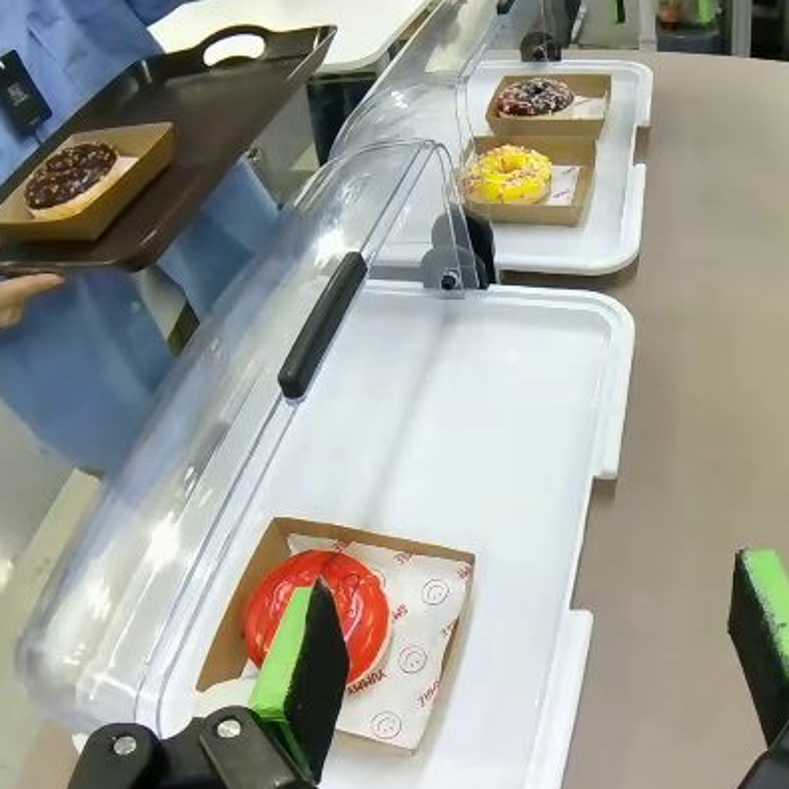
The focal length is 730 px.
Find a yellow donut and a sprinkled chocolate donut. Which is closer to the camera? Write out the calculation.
Yellow donut: at (508, 174), depth ≈ 72.2 cm
Sprinkled chocolate donut: at (540, 94), depth ≈ 82.8 cm
Depths: 72.2 < 82.8
Answer: yellow donut
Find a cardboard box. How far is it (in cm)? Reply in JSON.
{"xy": [588, 84], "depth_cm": 87.3}
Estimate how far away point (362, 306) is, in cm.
63.4
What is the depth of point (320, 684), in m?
0.125
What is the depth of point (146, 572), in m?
0.303
